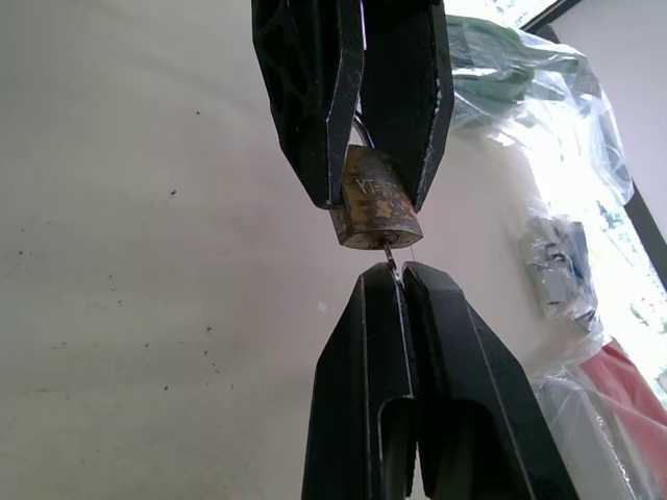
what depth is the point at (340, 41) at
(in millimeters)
Approximately 80 mm.
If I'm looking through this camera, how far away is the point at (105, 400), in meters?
Approximately 0.130 m.
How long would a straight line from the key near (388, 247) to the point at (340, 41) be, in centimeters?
Approximately 4.7 cm.
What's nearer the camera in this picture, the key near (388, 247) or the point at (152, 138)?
The key near (388, 247).
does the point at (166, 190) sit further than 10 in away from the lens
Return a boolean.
False
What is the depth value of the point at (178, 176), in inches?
Approximately 7.4 in.
